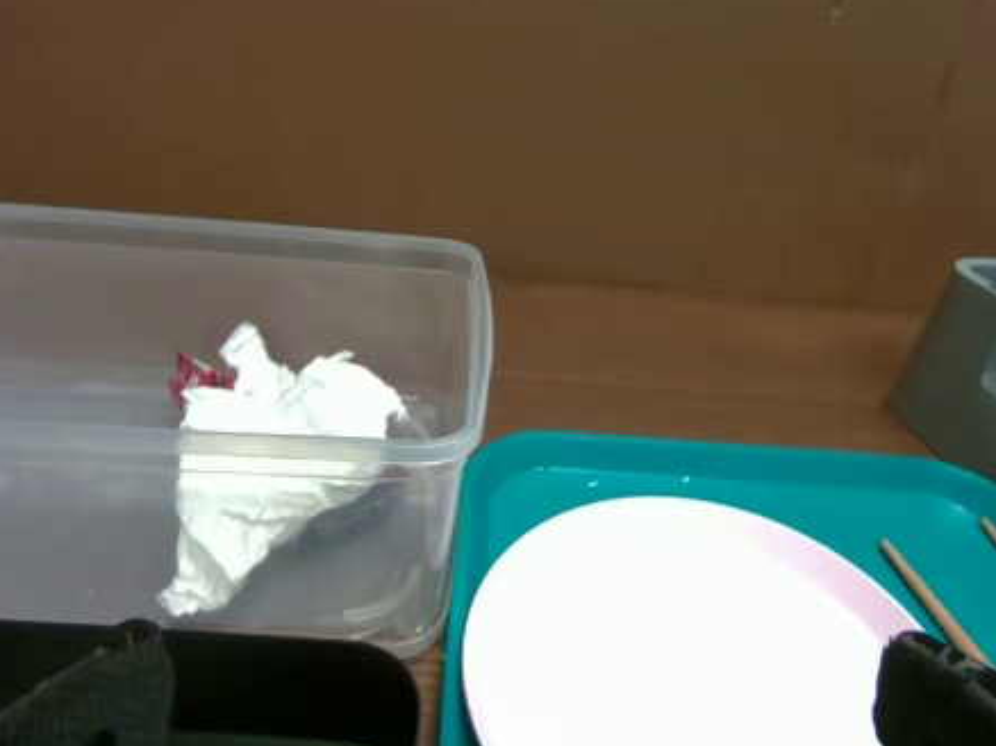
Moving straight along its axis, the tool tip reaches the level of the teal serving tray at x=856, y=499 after 26.7 cm.
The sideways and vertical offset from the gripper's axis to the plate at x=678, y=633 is 6.3 cm right and 14.7 cm down.
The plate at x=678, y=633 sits 22.6 cm from the gripper's fingertips.
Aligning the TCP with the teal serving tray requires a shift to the right.
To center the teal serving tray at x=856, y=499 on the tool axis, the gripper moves 18.0 cm right and 15.3 cm down.
